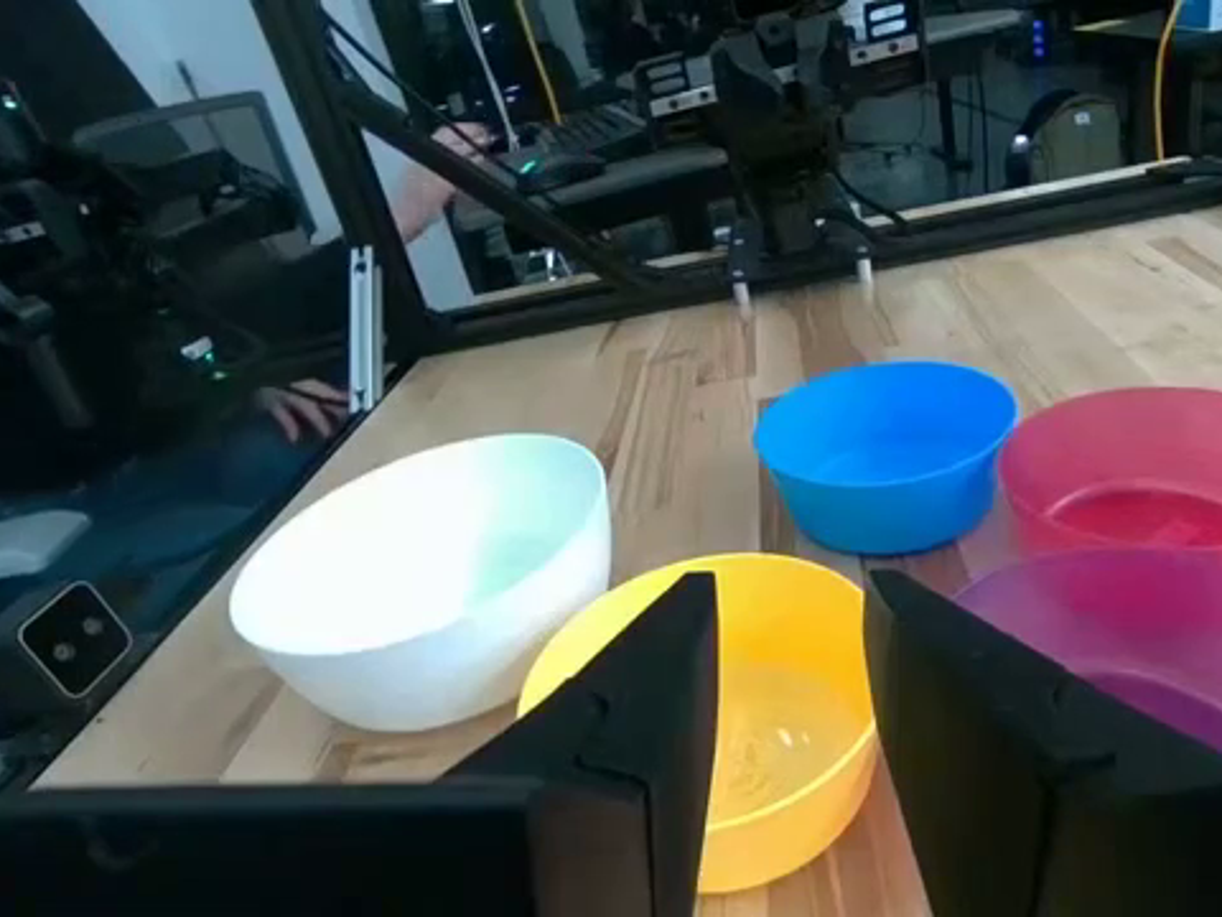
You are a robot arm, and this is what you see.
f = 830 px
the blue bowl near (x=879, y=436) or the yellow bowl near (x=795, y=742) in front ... The yellow bowl
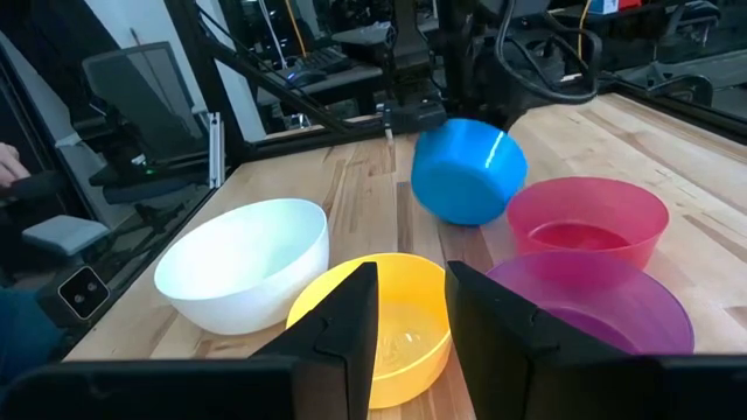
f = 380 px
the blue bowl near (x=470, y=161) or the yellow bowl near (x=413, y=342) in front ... The yellow bowl
